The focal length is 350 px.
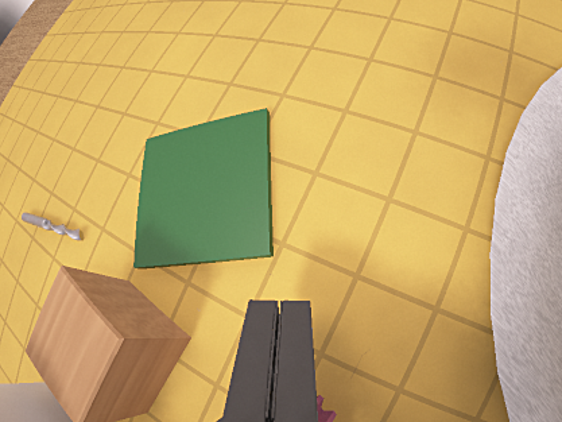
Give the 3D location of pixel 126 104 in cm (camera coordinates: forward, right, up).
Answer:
(20.3, -9.9, 6.8)

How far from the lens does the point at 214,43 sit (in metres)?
0.195

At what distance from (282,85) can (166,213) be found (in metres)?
0.084

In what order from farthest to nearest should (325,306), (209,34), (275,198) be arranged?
(209,34), (275,198), (325,306)

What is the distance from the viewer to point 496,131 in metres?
0.130

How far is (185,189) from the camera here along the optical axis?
161 millimetres

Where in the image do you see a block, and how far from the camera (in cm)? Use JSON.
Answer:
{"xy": [103, 347], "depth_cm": 10.3}

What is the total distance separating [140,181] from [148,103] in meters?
0.055

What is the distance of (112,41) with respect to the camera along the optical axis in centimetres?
23.8

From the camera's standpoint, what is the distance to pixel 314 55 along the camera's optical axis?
0.169m

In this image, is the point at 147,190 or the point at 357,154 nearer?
the point at 357,154

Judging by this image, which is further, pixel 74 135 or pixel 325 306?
pixel 74 135

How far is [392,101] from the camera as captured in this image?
0.486 ft

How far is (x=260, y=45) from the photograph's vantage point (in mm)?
183

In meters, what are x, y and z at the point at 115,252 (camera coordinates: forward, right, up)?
(0.170, -0.087, -0.021)

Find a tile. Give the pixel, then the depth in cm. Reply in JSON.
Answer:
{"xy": [206, 194], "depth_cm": 15.7}

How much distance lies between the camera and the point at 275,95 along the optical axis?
168mm

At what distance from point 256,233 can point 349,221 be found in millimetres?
38

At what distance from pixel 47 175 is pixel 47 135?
0.130 ft
